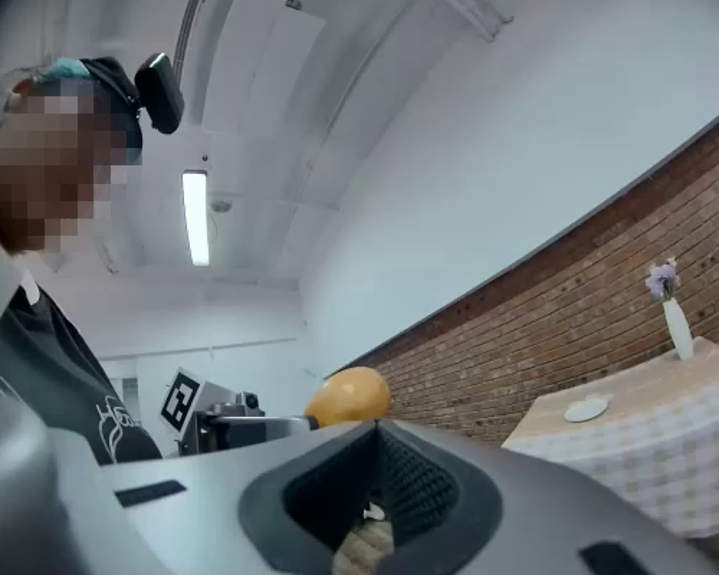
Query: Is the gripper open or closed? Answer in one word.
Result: Closed
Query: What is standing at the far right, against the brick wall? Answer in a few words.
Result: A white vase with purple flowers
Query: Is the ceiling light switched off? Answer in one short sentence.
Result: No, the ceiling light is on.
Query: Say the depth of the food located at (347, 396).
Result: roughly 16 cm
